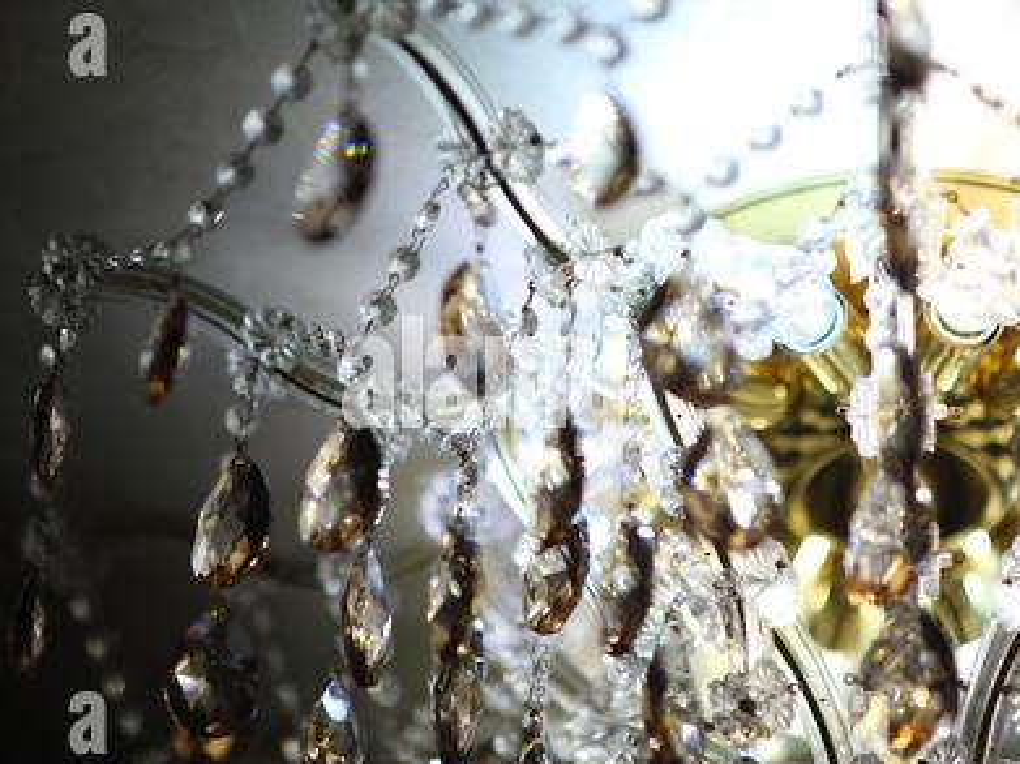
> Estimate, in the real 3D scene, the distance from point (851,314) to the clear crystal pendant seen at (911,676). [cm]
~29.3 centimetres
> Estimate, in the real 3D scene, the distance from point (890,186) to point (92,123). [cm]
~38.8 centimetres
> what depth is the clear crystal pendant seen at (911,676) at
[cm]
~87.5 centimetres
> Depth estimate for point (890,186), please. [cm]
~85.5 centimetres
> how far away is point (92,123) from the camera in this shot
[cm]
~111.8 centimetres
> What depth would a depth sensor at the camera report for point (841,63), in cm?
~106.7 centimetres
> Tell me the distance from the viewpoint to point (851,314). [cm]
~114.1 centimetres
